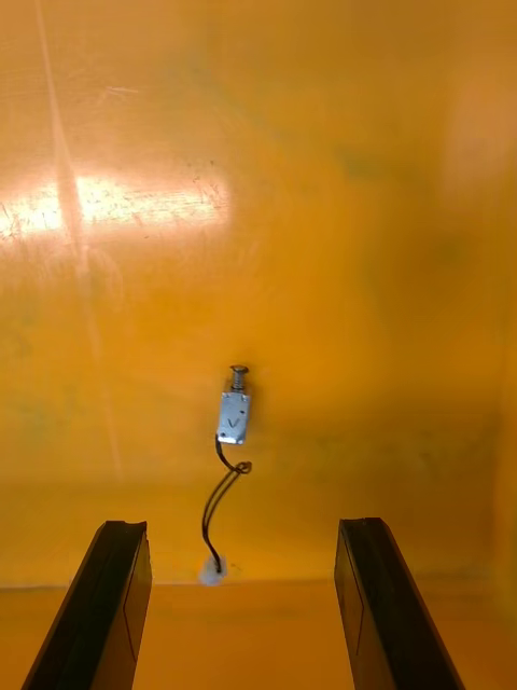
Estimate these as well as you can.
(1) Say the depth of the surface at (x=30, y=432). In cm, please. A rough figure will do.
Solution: 17
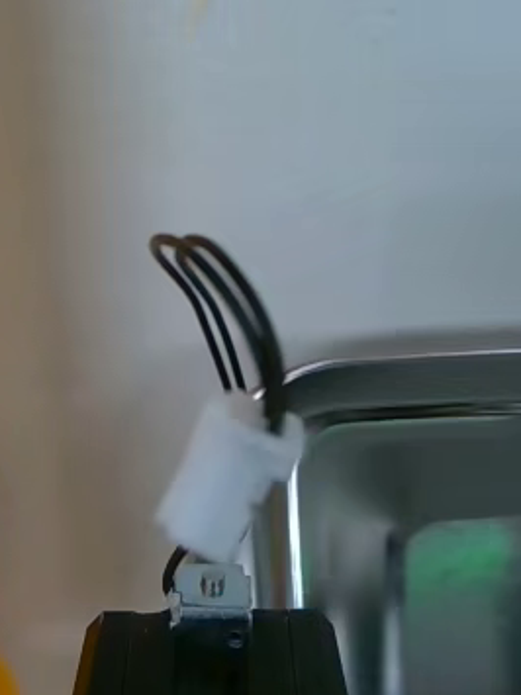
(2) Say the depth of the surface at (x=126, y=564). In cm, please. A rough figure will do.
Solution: 22
